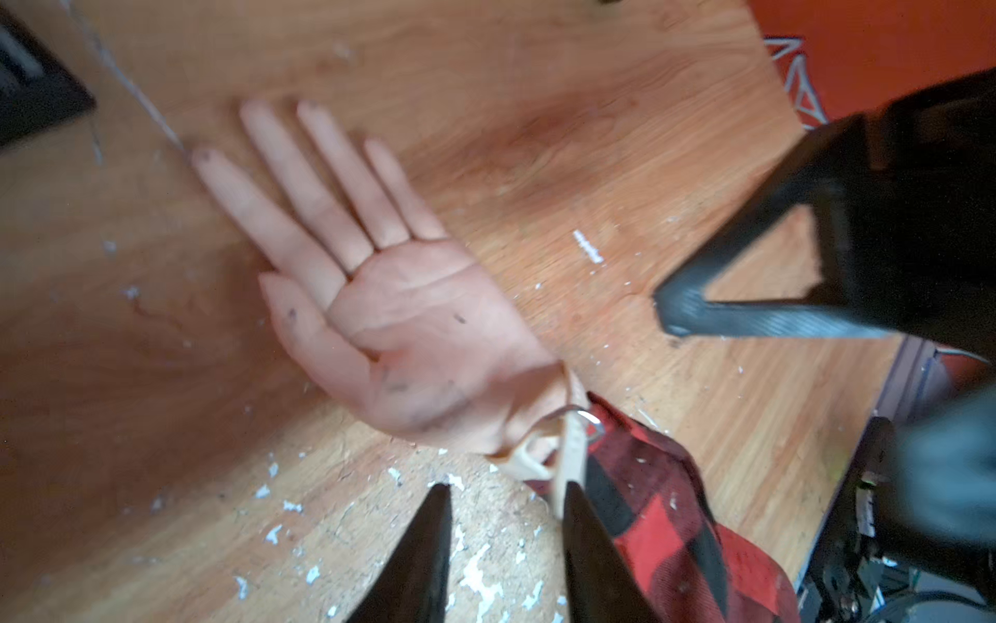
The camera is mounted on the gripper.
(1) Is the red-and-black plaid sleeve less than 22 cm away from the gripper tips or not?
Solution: Yes.
